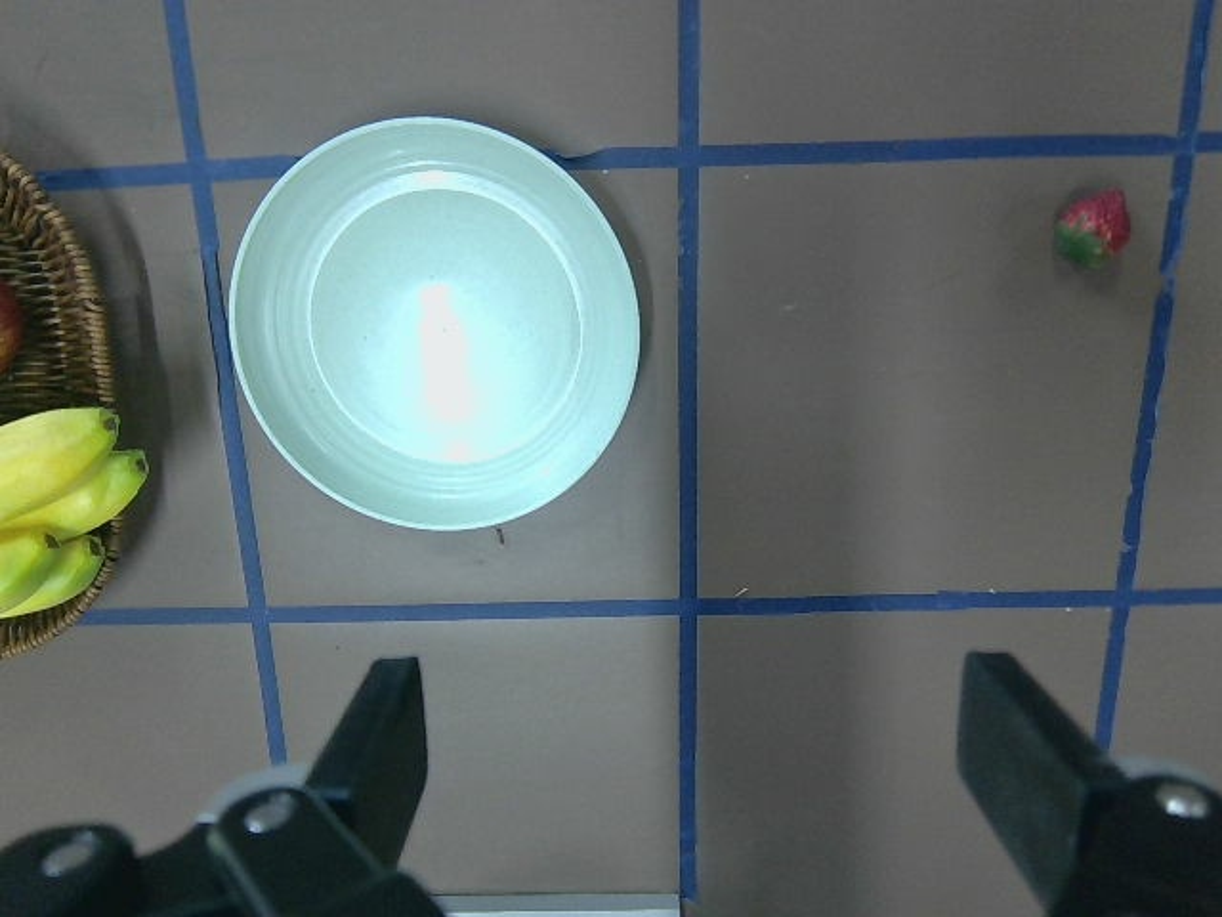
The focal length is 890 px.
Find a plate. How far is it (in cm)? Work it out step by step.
Pixel: (434, 323)
Opposite edges: (434, 119), (434, 528)
Size in pixels = 528 - 119 = 409 px
True size ~ 19.6 cm
Depth = focal length * true size / size in pixels = 890 * 19.6 / 409 = 42.7 cm
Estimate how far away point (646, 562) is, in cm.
48.5
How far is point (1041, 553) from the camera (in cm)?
48.3
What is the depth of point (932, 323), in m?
0.450
